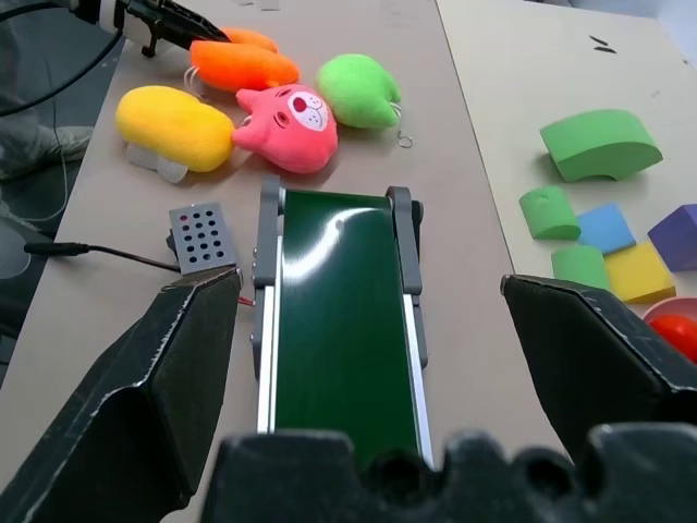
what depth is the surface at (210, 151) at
about 14.4 inches
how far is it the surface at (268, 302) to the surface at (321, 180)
about 6.9 inches
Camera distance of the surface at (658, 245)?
about 16.8 inches
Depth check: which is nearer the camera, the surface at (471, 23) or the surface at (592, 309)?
the surface at (592, 309)
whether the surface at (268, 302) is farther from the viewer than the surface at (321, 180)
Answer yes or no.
no
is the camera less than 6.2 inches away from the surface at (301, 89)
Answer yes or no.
no
